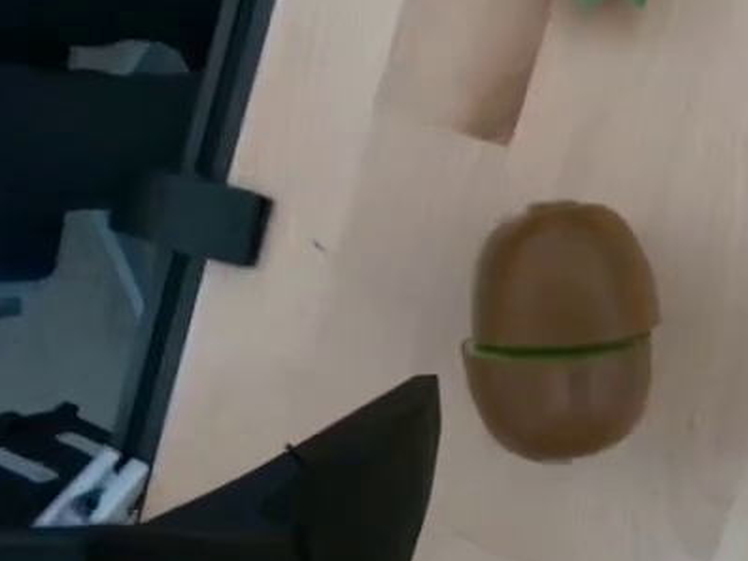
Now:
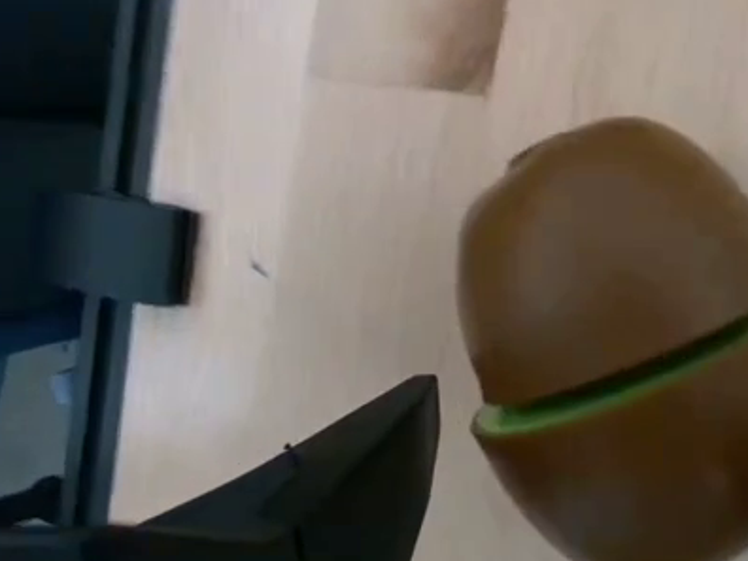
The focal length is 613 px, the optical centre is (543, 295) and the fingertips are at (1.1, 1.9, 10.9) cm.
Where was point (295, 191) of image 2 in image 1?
[355, 193]
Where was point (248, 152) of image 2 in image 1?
[318, 158]
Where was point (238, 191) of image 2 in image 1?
[307, 187]
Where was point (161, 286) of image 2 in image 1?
[239, 249]
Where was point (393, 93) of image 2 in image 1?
[439, 132]
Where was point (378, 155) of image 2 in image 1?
[423, 176]
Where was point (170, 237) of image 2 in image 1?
[250, 214]
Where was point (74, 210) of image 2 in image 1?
[157, 184]
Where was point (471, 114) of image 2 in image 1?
[495, 158]
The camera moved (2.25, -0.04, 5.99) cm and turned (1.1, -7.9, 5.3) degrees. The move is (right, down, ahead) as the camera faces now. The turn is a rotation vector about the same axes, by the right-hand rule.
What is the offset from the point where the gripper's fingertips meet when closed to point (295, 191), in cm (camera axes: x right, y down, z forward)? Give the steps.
In image 1: (355, 193)
Lens distortion: small
Corrected for the turn = (355, 193) rotated by (-1.1, 7.9, -5.3) degrees = (437, 222)
Disparity in x = 437 - 295 = 142 px
Pixels from centre = 437 - 543 = -106 px
Depth = (focal length * move right - pixels from centre * move ahead) / disparity = (613 * 2.25 - (-106) * 5.99) / 142 = (1379.25 - (-634.94)) / 142 = 2014.19 / 142 = 14.2 cm
Right of the camera = (x - centre x) * depth / focal length = (295 - 543) * 14.2 / 613 = -5.7 cm
Down from the camera = (y - centre y) * depth / focal length = (191 - 295) * 14.2 / 613 = -2.4 cm
Offset = (right, down, depth) - fingertips = (-5.7, -2.4, 14.2) - (1.1, 1.9, 10.9) = (-6.8, -4.3, 3.3) cm
If I closed now, would that point be between the fingertips? no
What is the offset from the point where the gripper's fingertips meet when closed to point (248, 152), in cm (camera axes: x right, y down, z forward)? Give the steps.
In image 1: (318, 158)
Lens distortion: small
Corrected for the turn = (318, 158) rotated by (-1.1, 7.9, -5.3) degrees = (400, 192)
Disparity in x = 400 - 248 = 152 px
Pixels from centre = 400 - 543 = -143 px
Depth = (focal length * move right - pixels from centre * move ahead) / disparity = (613 * 2.25 - (-143) * 5.99) / 152 = (1379.25 - (-856.57)) / 152 = 2235.82 / 152 = 14.7 cm
Right of the camera = (x - centre x) * depth / focal length = (248 - 543) * 14.7 / 613 = -7.1 cm
Down from the camera = (y - centre y) * depth / focal length = (152 - 295) * 14.7 / 613 = -3.4 cm
Offset = (right, down, depth) - fingertips = (-7.1, -3.4, 14.7) - (1.1, 1.9, 10.9) = (-8.2, -5.3, 3.8) cm
If I closed now, would that point be between the fingertips? no
